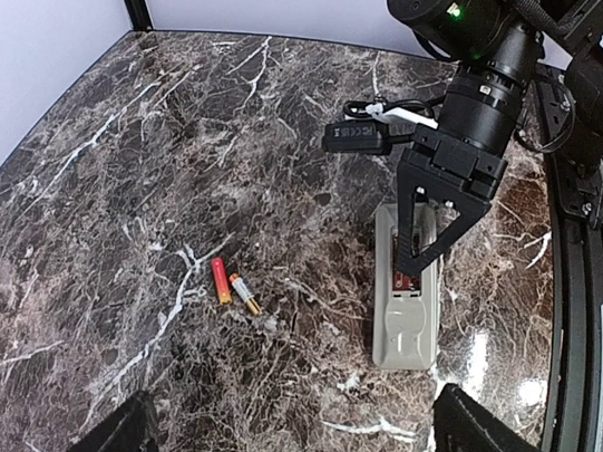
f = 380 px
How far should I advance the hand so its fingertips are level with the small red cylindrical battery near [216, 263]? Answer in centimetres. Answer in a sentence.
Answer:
Moving straight along its axis, the tool tip reaches the level of the small red cylindrical battery near [216, 263] after 21.9 cm.
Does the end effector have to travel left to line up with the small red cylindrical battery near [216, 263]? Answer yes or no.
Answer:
Yes.
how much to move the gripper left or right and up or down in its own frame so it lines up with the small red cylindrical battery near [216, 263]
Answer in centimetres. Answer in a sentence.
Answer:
The alignment correction needed for the small red cylindrical battery near [216, 263] in the gripper's frame is 6.6 cm to the left and 9.0 cm down.
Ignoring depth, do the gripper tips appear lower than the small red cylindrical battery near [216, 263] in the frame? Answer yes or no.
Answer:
Yes.
